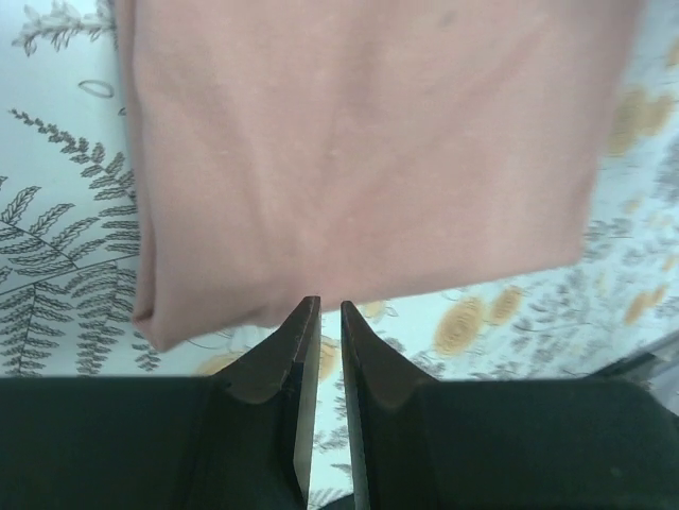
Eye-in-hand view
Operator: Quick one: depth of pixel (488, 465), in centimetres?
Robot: Close to 2.9 centimetres.
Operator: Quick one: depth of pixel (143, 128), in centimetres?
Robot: Close to 12.2 centimetres.
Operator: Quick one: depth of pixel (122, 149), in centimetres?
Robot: Close to 12.9 centimetres.
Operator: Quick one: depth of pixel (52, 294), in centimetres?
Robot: Close to 13.5 centimetres.
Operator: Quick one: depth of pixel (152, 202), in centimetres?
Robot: Close to 13.0 centimetres.
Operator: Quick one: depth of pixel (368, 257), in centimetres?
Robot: Close to 18.7 centimetres.
